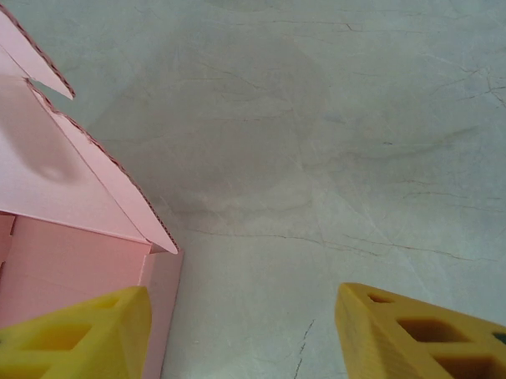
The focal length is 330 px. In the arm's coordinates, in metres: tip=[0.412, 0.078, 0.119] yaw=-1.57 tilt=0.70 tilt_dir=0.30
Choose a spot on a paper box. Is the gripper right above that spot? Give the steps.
Paper box: pixel (68, 233)
Going straight down, the gripper lands at: (284, 274)
Offset right in the picture ≈ -0.158 m
Offset up in the picture ≈ 0.027 m
Picture right, in the arm's axes = (cos(yaw), sin(yaw)) = (cos(-1.57), sin(-1.57)) = (0.001, -1.000)
Picture up, in the arm's axes = (-sin(yaw), cos(yaw)) = (1.000, 0.001)
Move = offset right × picture right + offset up × picture up = -0.158 × (0.001, -1.000) + 0.027 × (1.000, 0.001) = (0.027, 0.158) m
Target = tip + move = (0.412, 0.078) + (0.027, 0.158) = (0.439, 0.236) m
Length of the move = √(0.027² + 0.158²) = 0.160 m
Lined up (within 0.02 m)? 0.160 ≥ 0.02, so no
